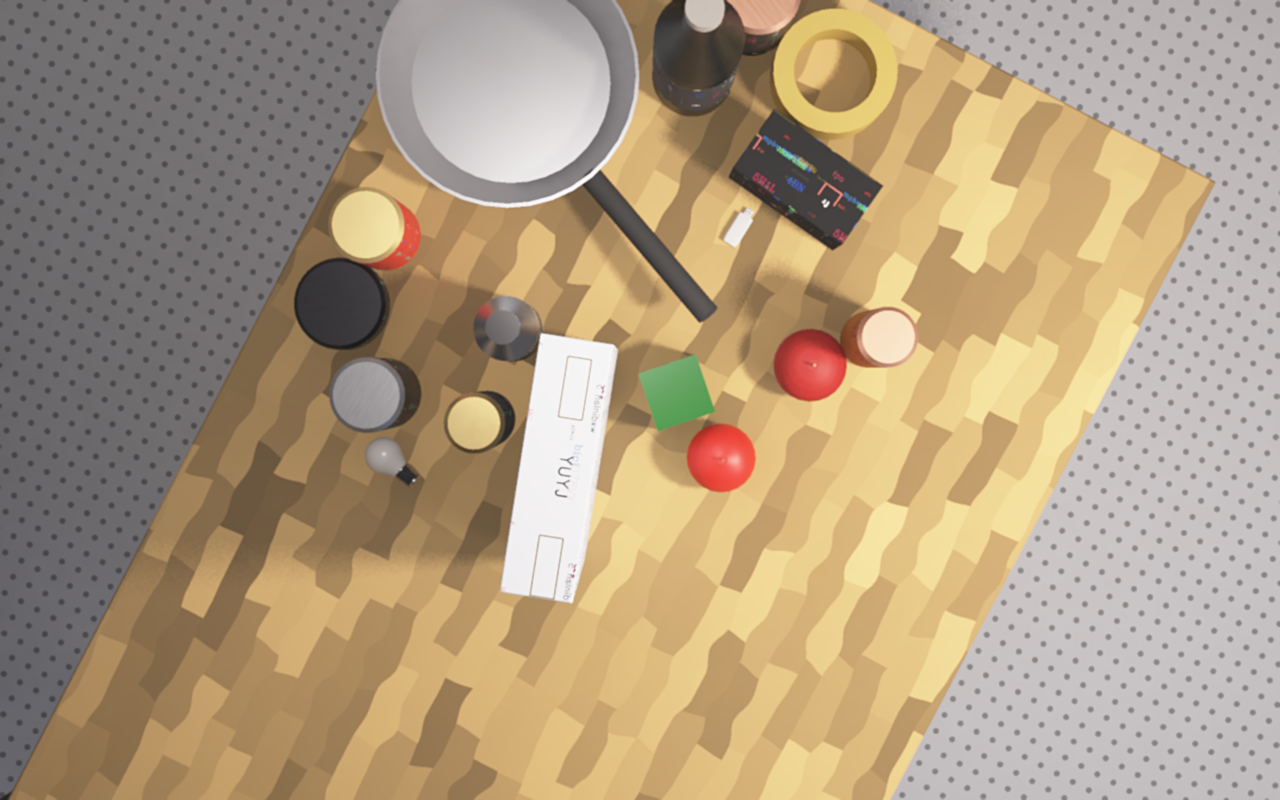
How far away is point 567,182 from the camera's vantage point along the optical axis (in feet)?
5.13

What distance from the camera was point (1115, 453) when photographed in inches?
93.21

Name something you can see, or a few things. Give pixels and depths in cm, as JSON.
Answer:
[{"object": "can", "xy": [374, 394], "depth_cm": 147.7}]

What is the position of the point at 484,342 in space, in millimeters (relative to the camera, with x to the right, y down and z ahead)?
(-138, -51, 1505)

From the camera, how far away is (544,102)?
62.62 inches

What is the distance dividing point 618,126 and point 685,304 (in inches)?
7.01

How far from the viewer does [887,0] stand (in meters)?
2.36

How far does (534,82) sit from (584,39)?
2.43 inches

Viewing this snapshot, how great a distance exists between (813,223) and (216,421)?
0.59 meters

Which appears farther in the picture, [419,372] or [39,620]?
[39,620]

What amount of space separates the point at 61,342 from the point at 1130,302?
4.855ft

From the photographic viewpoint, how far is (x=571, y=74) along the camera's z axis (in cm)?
159.0

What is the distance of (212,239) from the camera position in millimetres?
2362

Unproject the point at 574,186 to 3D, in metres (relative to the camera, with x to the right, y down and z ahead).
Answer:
(-0.060, -0.195, 1.551)

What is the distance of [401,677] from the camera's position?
63.15 inches

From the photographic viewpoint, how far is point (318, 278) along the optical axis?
1562 mm

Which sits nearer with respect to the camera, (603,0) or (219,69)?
(603,0)

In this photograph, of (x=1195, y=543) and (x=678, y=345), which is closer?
(x=678, y=345)
